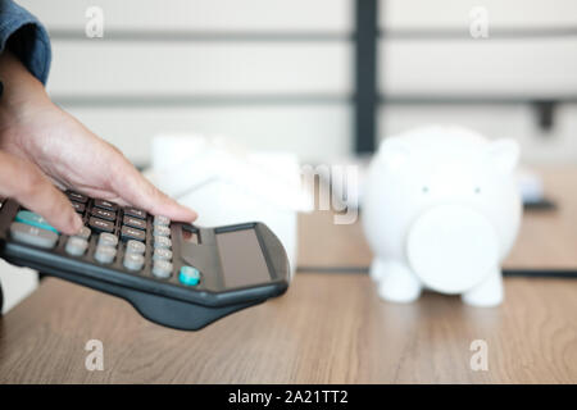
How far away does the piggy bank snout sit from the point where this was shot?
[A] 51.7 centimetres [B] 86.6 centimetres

[A] 51.7 centimetres

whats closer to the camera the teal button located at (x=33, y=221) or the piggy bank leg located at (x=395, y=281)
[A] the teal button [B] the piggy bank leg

[A] the teal button

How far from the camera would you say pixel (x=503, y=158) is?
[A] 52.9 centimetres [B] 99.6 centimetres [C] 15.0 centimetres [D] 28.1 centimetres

[A] 52.9 centimetres

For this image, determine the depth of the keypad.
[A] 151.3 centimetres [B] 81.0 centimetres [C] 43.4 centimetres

[C] 43.4 centimetres

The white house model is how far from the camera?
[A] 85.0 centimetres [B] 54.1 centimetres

[B] 54.1 centimetres

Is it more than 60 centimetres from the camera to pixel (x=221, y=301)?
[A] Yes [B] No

[B] No

